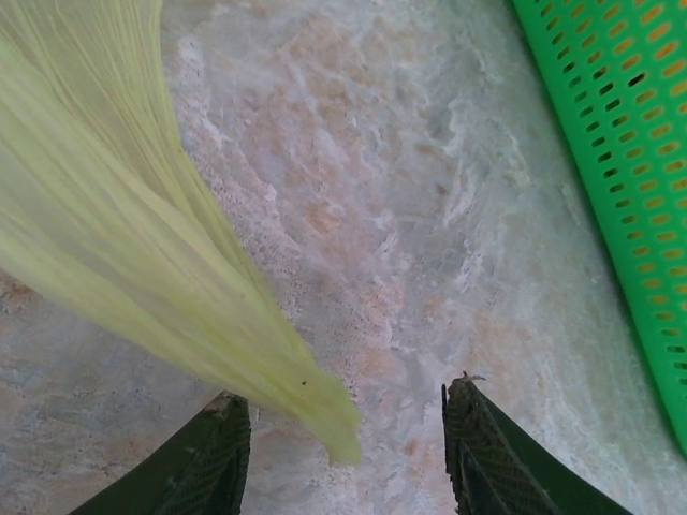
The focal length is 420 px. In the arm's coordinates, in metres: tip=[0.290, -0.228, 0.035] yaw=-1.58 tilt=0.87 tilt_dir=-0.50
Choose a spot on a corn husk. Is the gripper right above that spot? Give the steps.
Corn husk: pixel (214, 290)
Spot straight below the gripper: (299, 398)
Gap right in the picture ≈ -0.026 m
Gap up in the picture ≈ 0.029 m
Picture right, in the arm's axes = (cos(yaw), sin(yaw)) = (cos(-1.58), sin(-1.58)) = (-0.009, -1.000)
Picture up, in the arm's axes = (-sin(yaw), cos(yaw)) = (1.000, -0.009)
Move = gap right · picture right + gap up · picture up = -0.026 · (-0.009, -1.000) + 0.029 · (1.000, -0.009) = (0.029, 0.026) m
Target = tip + move = (0.290, -0.228) + (0.029, 0.026) = (0.319, -0.202) m
Length of the move = √(0.029² + 0.026²) = 0.039 m
Lined up (within 0.02 m)? 0.039 ≥ 0.02, so no
